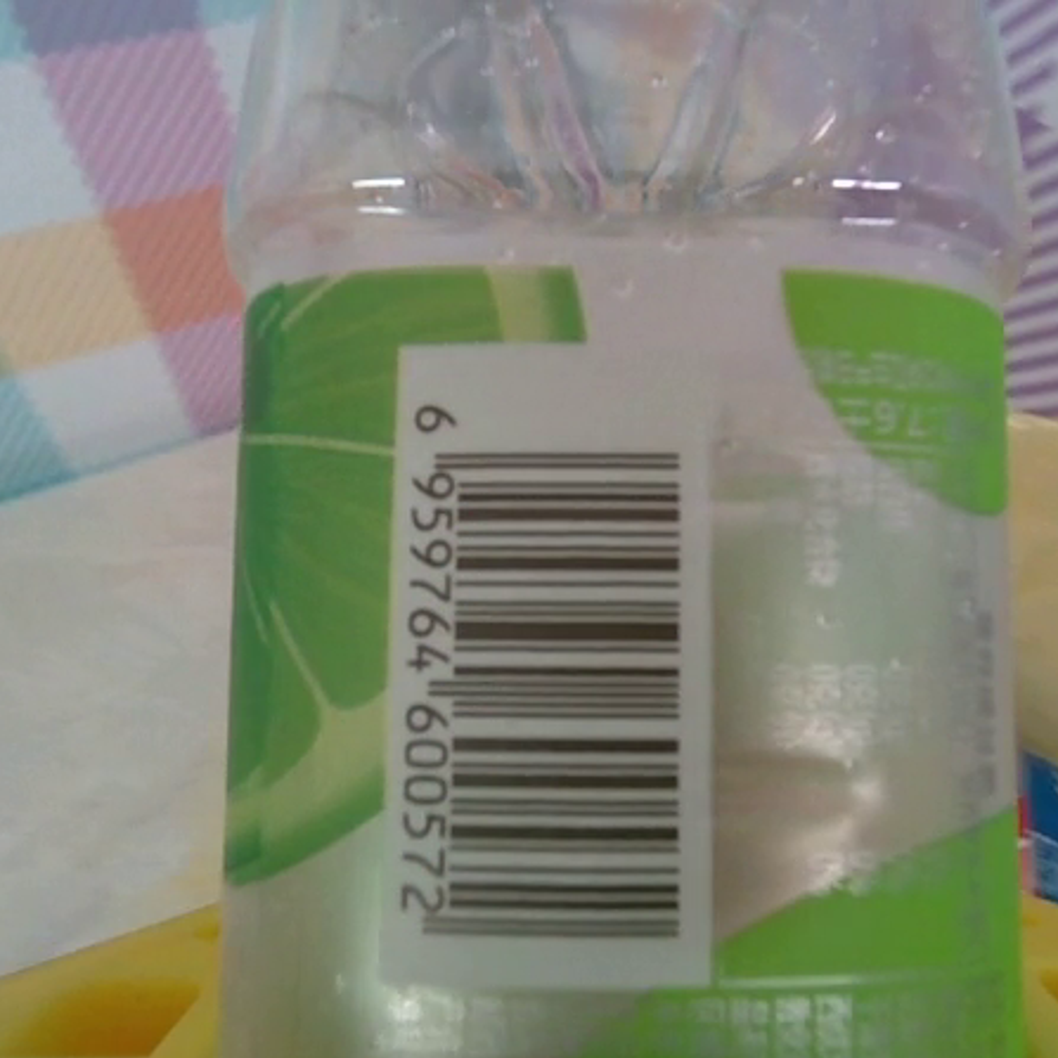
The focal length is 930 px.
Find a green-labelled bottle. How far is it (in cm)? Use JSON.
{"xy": [630, 642], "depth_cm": 5.4}
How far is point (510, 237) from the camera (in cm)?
5.8
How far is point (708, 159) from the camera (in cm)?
5.9
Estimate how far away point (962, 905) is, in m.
0.055
